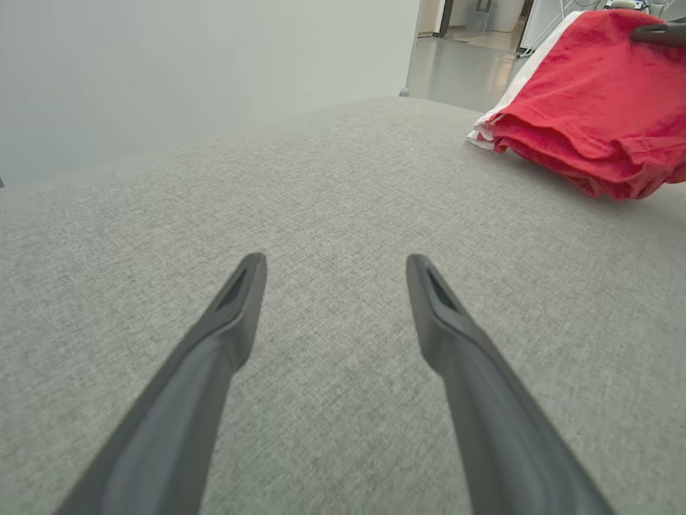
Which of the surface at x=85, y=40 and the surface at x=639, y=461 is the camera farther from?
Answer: the surface at x=85, y=40
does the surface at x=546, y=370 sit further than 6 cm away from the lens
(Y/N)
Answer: Y
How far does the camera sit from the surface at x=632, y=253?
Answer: about 21.4 cm
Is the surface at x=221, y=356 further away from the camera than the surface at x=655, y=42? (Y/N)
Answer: N
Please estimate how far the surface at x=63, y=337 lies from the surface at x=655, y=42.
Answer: about 41.4 cm
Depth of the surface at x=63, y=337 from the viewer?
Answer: about 12.1 cm
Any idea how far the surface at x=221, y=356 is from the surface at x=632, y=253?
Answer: about 24.7 cm
